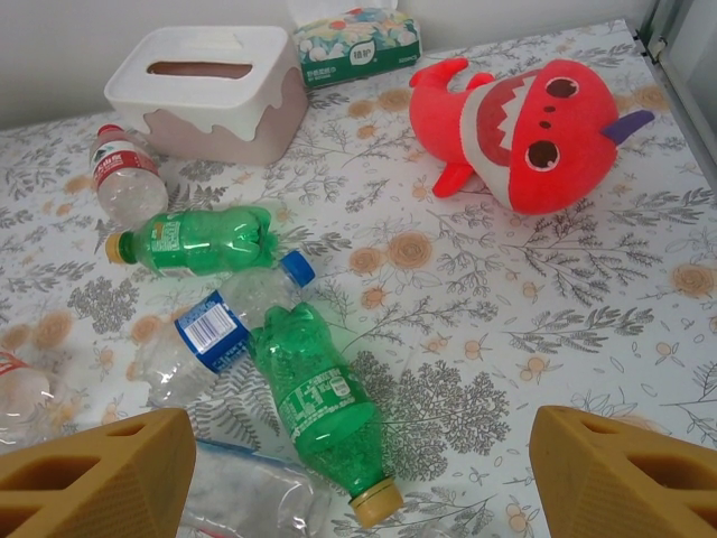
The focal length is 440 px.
<question>Estimate how far from the lens the tissue pack near x=356, y=34 is. [inches]</question>
<answer>About 18.8 inches</answer>
<question>Range to the green bottle near x=319, y=392 in inches?</question>
<answer>About 11.3 inches</answer>
<question>In this picture, how far from the camera is the surface at x=634, y=87 in inches?</question>
<answer>About 17.4 inches</answer>
<question>what is distance of the surface at x=341, y=202 to the camera
[inches]</question>
<answer>About 17.4 inches</answer>
<question>Quick one: depth of the surface at x=384, y=452 in inches?</question>
<answer>About 12.6 inches</answer>
<question>What distance separates the surface at x=141, y=321 from the camera in inches?</question>
<answer>About 16.5 inches</answer>
<question>Measure the green bottle near x=319, y=392 to the tissue pack near x=356, y=34, straight line. [inches]</question>
<answer>About 15.2 inches</answer>
